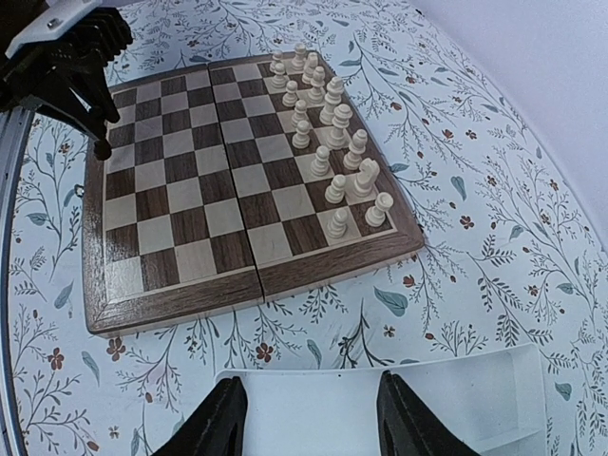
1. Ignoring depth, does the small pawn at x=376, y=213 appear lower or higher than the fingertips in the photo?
Higher
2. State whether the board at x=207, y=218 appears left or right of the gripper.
left
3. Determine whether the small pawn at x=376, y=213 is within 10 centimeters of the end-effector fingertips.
No
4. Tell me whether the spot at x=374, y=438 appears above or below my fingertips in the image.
Below
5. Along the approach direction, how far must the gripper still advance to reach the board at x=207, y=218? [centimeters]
17.0
